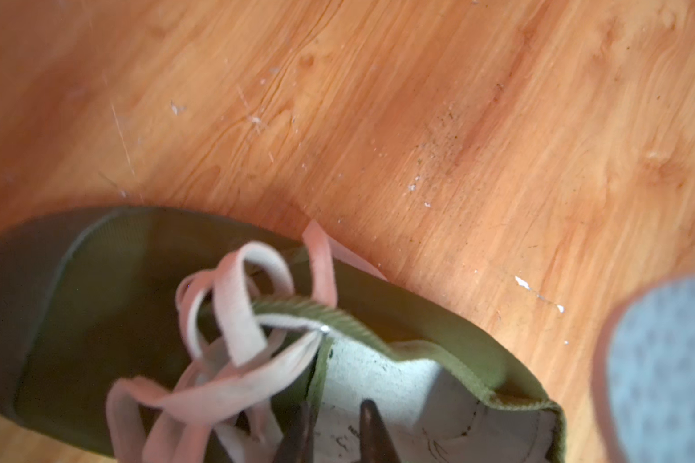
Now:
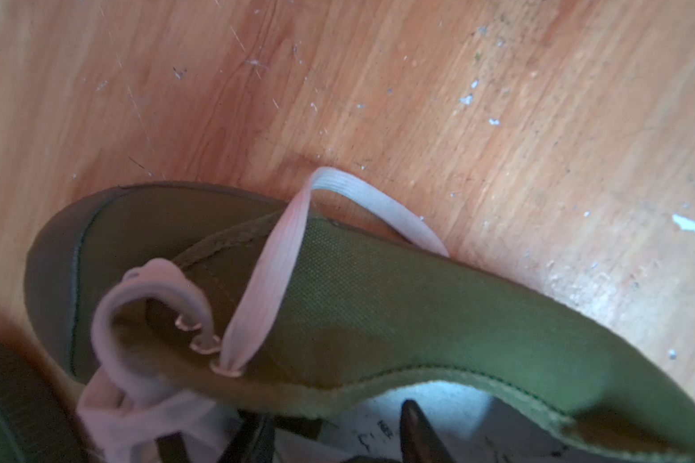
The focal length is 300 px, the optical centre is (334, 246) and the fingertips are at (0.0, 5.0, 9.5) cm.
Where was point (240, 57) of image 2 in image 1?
[243, 112]
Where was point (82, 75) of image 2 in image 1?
[49, 75]
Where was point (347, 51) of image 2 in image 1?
[334, 134]
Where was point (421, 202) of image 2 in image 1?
[380, 252]
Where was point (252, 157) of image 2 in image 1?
[243, 196]
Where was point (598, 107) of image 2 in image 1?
[481, 207]
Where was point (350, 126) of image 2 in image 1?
[331, 188]
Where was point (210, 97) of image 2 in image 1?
[208, 137]
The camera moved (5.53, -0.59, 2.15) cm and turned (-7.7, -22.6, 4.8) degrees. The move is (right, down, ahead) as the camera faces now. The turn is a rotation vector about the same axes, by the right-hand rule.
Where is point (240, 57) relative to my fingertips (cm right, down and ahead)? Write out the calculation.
Match in image 1: (243, 112)
Lens distortion: small
Without the rotation = (243, 112) rotated by (7.7, 22.6, -4.8) degrees = (349, 71)
Parallax in x = 349 - 240 = 109 px
Pixels from centre = 349 - 334 = 15 px
Depth = (focal length * move right - pixels from centre * move ahead) / parallax = (300 * 5.53 - 15 * 2.15) / 109 = (1659 - 32.25) / 109 = 1626.75 / 109 = 14.9 cm
Right of the camera ≈ -4.7 cm
Down from the camera ≈ -8.7 cm
Offset = (right, down, depth) - fingertips = (-4.7, -8.7, 14.9) - (0.0, 5.0, 9.5) = (-4.7, -13.7, 5.4) cm
Between the fingers? no
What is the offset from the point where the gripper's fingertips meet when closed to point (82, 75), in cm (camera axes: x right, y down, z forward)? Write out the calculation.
Match in image 1: (49, 75)
Lens distortion: small
Without the rotation = (49, 75) rotated by (7.7, 22.6, -4.8) degrees = (197, 84)
Parallax in x = 197 - 82 = 115 px
Pixels from centre = 197 - 334 = -137 px
Depth = (focal length * move right - pixels from centre * move ahead) / parallax = (300 * 5.53 - (-137) * 2.15) / 115 = (1659 - (-294.55)) / 115 = 1953.55 / 115 = 17.0 cm
Right of the camera ≈ -14.4 cm
Down from the camera ≈ -9.1 cm
Offset = (right, down, depth) - fingertips = (-14.4, -9.1, 17.0) - (0.0, 5.0, 9.5) = (-14.4, -14.1, 7.5) cm
Between the fingers? no
